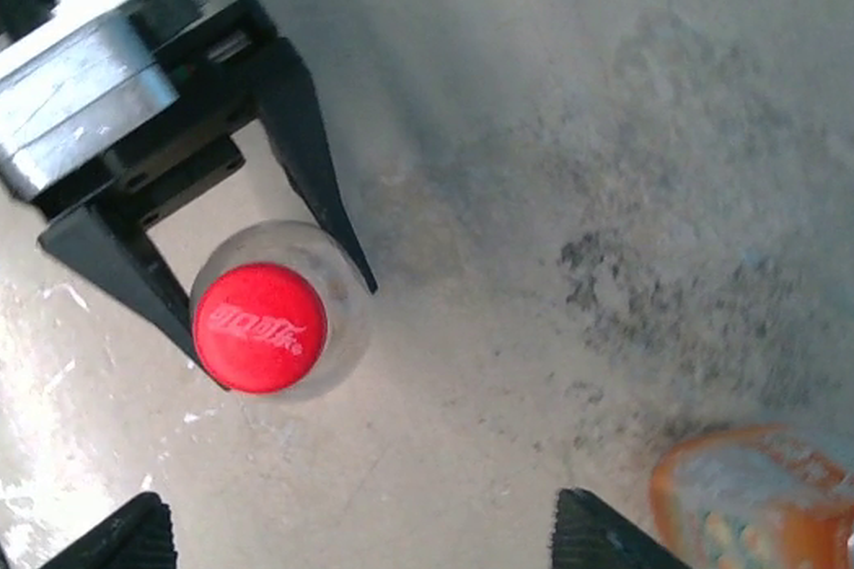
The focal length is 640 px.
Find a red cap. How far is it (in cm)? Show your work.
Pixel: (258, 326)
Opposite edges: (193, 328), (328, 328)
Apparent size = 328 - 193 = 135 px
Real size ≈ 3.1 cm
Distance = focal length · real size / apparent size = 640 · 3.1 / 135 = 14.7 cm
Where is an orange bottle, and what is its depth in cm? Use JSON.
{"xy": [770, 520], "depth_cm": 27.6}
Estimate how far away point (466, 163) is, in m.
0.407
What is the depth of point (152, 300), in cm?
21.3
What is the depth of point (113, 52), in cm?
14.5
